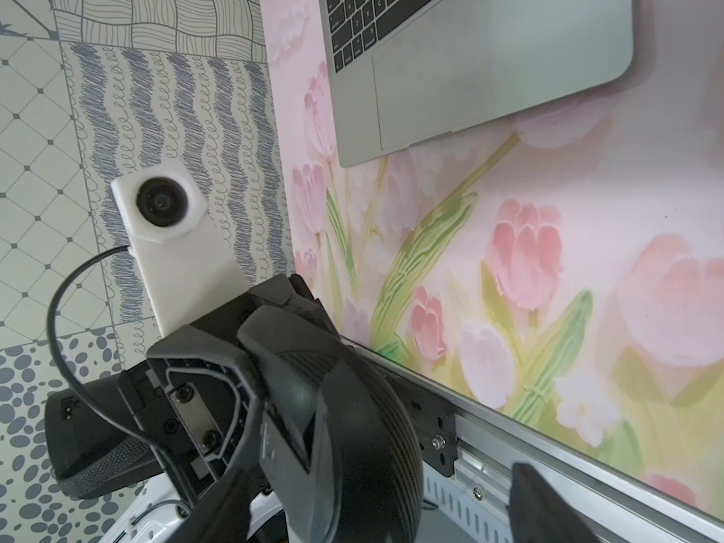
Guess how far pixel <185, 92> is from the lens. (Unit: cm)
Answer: 59.3 centimeters or so.
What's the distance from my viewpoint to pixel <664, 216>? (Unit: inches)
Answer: Roughly 7.7 inches.
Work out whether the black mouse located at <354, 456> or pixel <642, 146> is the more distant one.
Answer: Farther: pixel <642, 146>
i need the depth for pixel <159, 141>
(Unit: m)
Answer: Somewhere near 0.581 meters.
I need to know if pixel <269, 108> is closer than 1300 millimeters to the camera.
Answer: Yep.
